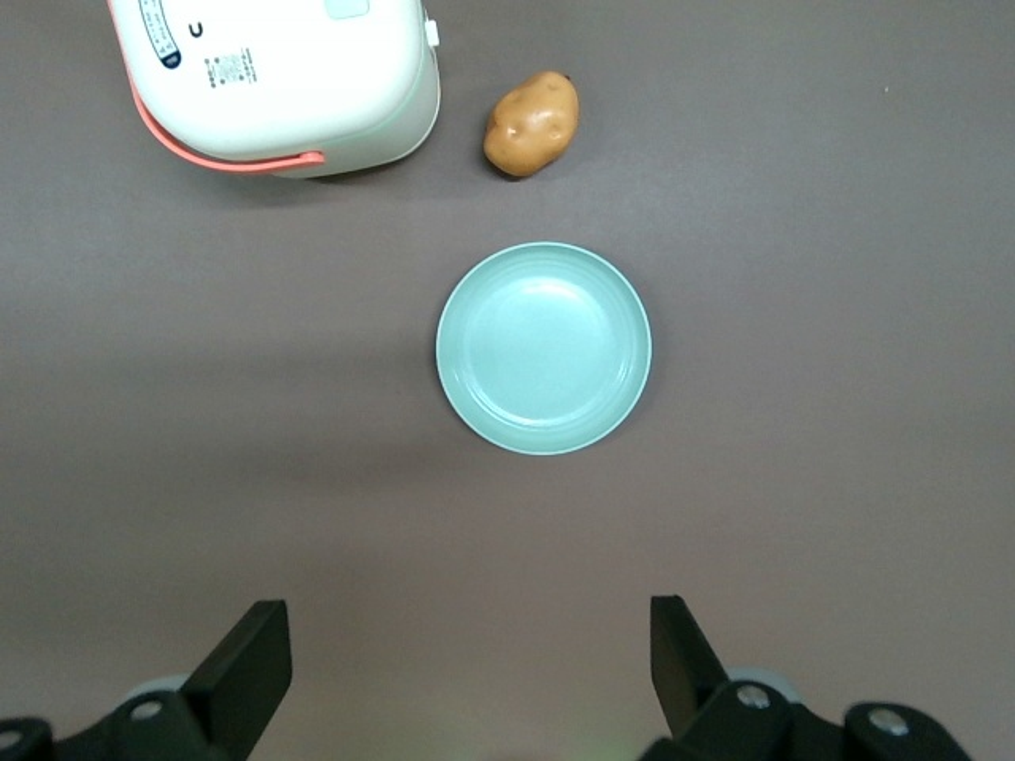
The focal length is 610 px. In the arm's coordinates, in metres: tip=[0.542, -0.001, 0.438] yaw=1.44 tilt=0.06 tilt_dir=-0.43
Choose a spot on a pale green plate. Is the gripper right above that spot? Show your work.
Pale green plate: at (544, 347)
Spot straight below the gripper: (515, 352)
Offset right in the picture ≈ 0.028 m
Offset up in the picture ≈ 0.003 m
Picture right, in the arm's axes = (cos(yaw), sin(yaw)) = (cos(1.44), sin(1.44)) = (0.130, 0.991)
Picture up, in the arm's axes = (-sin(yaw), cos(yaw)) = (-0.991, 0.130)
Move = offset right × picture right + offset up × picture up = 0.028 × (0.130, 0.991) + 0.003 × (-0.991, 0.130) = (0.001, 0.028) m
Target = tip + move = (0.542, -0.001) + (0.001, 0.028) = (0.543, 0.027) m
Length of the move = √(0.001² + 0.028²) = 0.028 m
Lined up (within 0.02 m)? 0.028 ≥ 0.02, so no
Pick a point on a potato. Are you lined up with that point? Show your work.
Potato: at (533, 124)
Spot straight below the gripper: (515, 352)
Offset right in the picture ≈ 0.020 m
Offset up in the picture ≈ 0.193 m
Picture right, in the arm's axes = (cos(yaw), sin(yaw)) = (cos(1.44), sin(1.44)) = (0.130, 0.991)
Picture up, in the arm's axes = (-sin(yaw), cos(yaw)) = (-0.991, 0.130)
Move = offset right × picture right + offset up × picture up = 0.020 × (0.130, 0.991) + 0.193 × (-0.991, 0.130) = (-0.189, 0.045) m
Target = tip + move = (0.542, -0.001) + (-0.189, 0.045) = (0.353, 0.044) m
Length of the move = √((-0.189)² + 0.045²) = 0.194 m
Lined up (within 0.02 m)? 0.194 ≥ 0.02, so no
